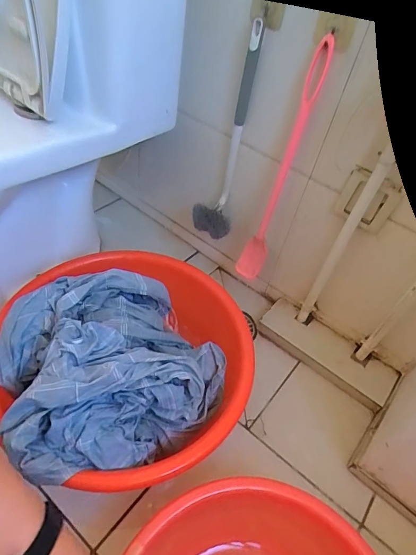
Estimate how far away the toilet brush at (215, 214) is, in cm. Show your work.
Edge pixels: (254, 19), (215, 240)
True size across the line of sight ≈ 43.6 cm
Size in pixels = √((254 − 215)² + (240 − 19)²) = 224 px
Focal length ≈ 370 px
Distance from the camera = focal length × true size / size in pixels = 370 × 43.6 / 224 = 72.0 cm
